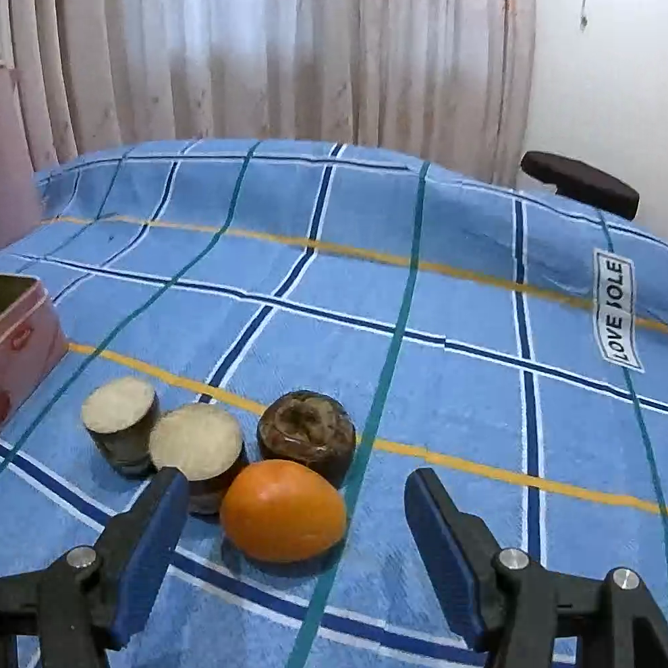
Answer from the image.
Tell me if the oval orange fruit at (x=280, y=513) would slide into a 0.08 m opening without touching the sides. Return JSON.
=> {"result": true}
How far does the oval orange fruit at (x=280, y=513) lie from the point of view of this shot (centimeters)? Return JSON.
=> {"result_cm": 12.2}
